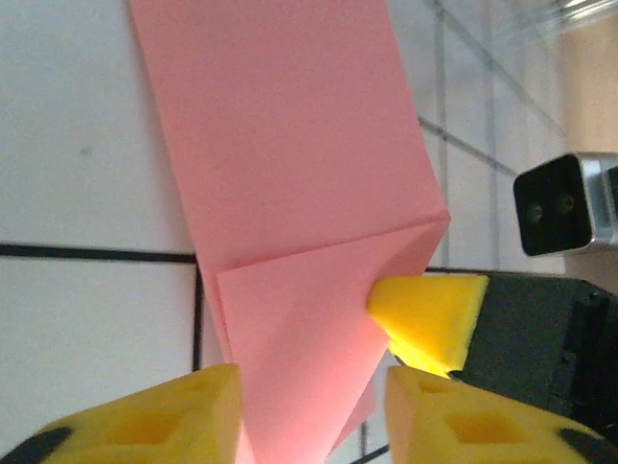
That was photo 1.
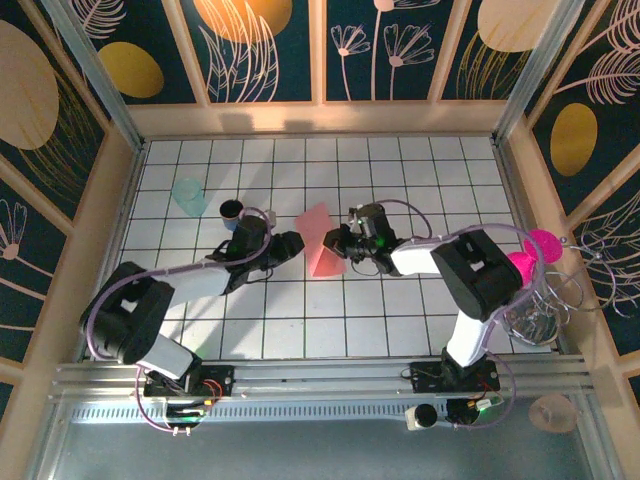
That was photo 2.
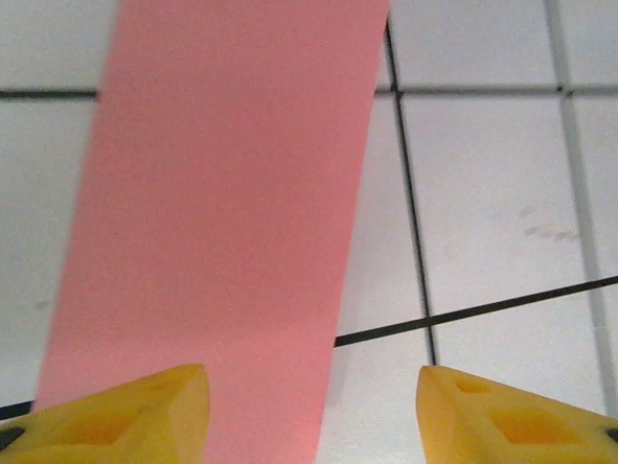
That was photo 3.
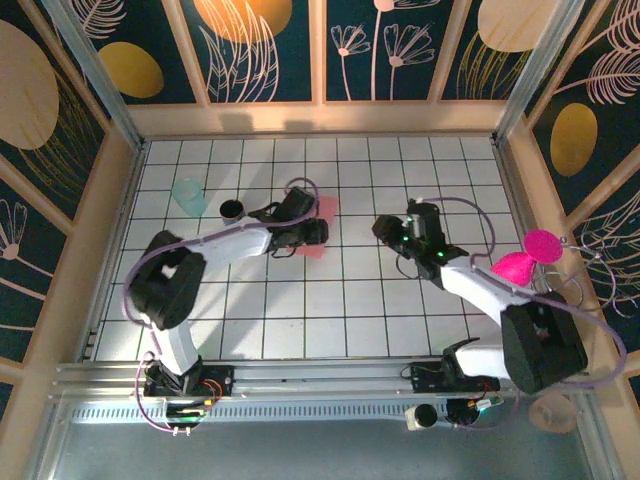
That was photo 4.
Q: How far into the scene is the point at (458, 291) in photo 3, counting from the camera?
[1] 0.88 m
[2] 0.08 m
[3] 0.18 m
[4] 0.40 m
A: [3]
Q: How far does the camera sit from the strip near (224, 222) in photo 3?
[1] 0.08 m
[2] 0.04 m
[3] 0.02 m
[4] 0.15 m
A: [4]
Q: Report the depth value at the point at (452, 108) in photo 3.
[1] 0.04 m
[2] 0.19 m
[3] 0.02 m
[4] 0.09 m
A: [2]
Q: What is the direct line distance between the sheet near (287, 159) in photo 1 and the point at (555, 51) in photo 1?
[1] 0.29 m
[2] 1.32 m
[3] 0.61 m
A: [3]
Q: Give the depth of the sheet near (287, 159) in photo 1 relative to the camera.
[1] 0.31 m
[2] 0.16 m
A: [2]
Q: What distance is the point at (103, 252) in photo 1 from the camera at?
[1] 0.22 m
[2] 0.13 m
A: [2]
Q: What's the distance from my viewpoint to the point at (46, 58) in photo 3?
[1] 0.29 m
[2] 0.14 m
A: [2]
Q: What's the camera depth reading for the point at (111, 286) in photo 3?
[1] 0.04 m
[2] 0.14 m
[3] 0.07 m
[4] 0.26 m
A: [2]
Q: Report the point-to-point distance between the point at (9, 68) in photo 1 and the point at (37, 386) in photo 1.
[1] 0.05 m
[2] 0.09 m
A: [2]
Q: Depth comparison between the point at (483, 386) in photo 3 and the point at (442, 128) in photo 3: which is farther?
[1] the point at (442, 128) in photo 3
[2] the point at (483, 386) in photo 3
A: [1]
